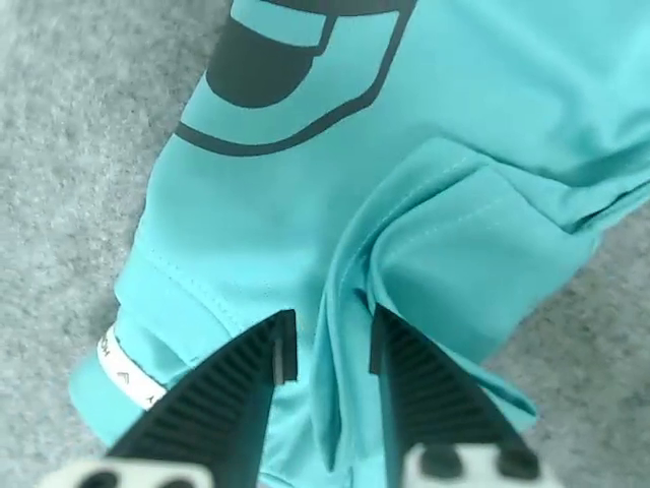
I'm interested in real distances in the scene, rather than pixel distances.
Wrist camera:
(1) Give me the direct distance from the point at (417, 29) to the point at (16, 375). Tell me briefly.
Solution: Roughly 0.211 m.
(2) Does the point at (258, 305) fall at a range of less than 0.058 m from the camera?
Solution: No.
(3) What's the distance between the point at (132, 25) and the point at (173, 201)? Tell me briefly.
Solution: Roughly 0.063 m in a straight line.
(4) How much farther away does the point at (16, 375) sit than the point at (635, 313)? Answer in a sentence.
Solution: The point at (16, 375) is farther by 0.038 m.
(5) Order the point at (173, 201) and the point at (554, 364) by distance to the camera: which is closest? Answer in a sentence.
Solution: The point at (173, 201) is the nearer one.
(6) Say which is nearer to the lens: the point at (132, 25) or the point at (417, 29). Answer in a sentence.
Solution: The nearer one is the point at (417, 29).
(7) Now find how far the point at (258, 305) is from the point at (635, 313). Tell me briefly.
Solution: Straight line: 0.132 m.
